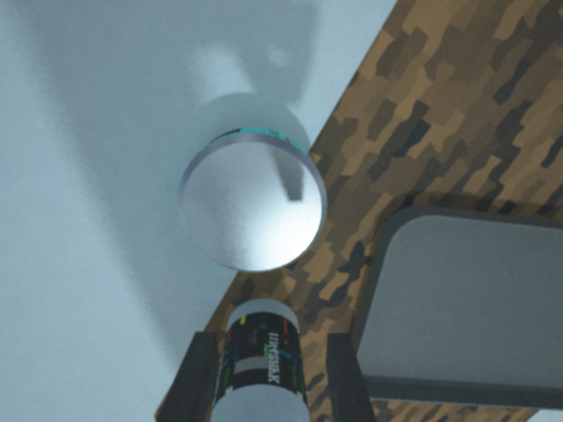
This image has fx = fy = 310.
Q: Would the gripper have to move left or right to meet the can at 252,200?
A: left
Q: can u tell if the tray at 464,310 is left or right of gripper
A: right
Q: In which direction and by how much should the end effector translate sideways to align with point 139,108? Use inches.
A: left by 3.3 in
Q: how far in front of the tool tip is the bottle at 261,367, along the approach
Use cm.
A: about 4.0 cm
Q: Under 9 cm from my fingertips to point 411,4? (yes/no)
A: no
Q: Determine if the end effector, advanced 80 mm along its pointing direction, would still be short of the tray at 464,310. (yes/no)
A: yes
